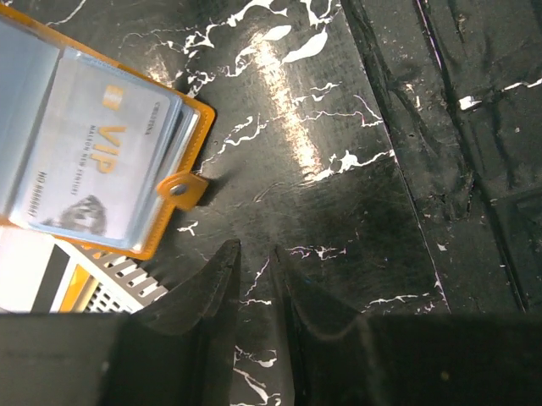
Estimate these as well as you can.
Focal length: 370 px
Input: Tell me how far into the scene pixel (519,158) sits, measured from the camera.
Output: Around 7.1 in.
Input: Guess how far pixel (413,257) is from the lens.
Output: Around 7.8 in.
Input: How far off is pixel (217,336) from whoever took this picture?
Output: Around 3.1 in.
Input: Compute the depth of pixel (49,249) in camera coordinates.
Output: Around 9.6 in.
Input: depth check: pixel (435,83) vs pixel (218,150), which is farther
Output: Pixel (218,150).
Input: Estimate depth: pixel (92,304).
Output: Around 10.6 in.
